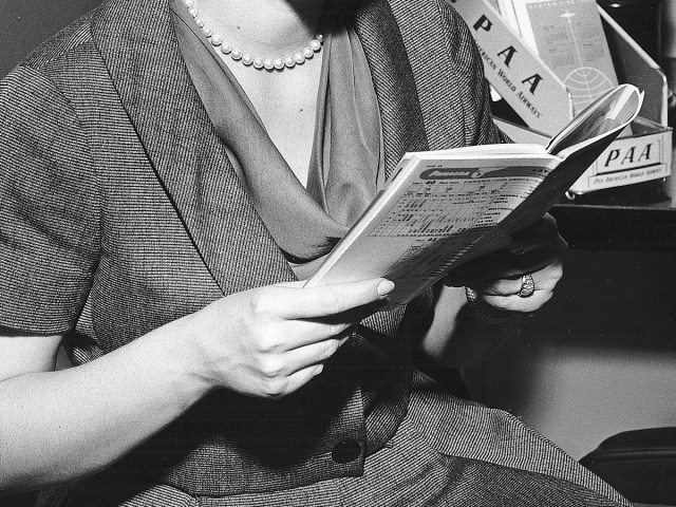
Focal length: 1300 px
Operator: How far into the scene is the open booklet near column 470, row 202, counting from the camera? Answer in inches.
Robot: 37.1 inches.
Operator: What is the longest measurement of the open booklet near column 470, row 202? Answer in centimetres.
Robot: 28.0 centimetres.
